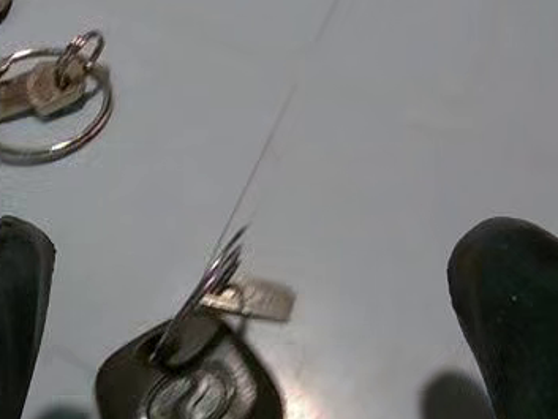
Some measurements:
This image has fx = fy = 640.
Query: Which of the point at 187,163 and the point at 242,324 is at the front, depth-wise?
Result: the point at 242,324
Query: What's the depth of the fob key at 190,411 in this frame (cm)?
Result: 12.5 cm
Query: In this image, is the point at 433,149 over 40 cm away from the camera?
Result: no
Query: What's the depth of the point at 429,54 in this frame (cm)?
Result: 19.5 cm
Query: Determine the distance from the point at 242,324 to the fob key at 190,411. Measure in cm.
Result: 2.5 cm
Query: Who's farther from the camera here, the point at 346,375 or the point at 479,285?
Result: the point at 346,375
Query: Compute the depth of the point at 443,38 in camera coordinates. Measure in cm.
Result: 19.9 cm
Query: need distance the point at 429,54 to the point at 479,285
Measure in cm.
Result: 11.6 cm
